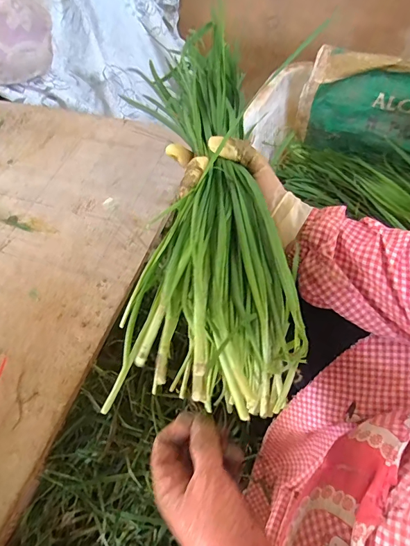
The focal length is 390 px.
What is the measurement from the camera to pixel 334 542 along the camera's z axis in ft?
0.951

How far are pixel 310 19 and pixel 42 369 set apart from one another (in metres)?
1.061

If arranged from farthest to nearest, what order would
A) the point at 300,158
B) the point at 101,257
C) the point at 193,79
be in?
the point at 300,158, the point at 101,257, the point at 193,79

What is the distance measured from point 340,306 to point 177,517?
21.7 centimetres

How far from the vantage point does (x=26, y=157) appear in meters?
0.653

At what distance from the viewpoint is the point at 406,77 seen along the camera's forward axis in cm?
70.3

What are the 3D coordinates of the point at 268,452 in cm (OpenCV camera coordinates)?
(8.2, 23.3, 50.4)

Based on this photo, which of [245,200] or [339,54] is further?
[339,54]

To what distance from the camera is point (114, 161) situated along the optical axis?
62.7cm

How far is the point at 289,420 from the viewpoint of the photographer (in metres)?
0.431

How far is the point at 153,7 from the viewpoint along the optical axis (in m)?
1.053

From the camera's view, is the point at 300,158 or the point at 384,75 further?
the point at 300,158

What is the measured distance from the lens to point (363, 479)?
306 millimetres

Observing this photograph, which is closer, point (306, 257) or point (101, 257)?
point (306, 257)

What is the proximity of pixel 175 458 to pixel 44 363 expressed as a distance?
0.219m

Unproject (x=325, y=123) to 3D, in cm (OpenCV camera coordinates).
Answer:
(25.5, -31.5, 83.6)

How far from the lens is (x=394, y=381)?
36.0 cm

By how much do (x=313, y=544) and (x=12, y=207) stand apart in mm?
565

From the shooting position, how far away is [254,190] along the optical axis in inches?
14.38

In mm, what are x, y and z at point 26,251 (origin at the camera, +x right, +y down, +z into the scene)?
(-247, -30, 539)

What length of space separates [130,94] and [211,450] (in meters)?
0.950

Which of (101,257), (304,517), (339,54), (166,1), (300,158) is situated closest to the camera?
(304,517)

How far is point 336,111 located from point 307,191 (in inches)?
7.14
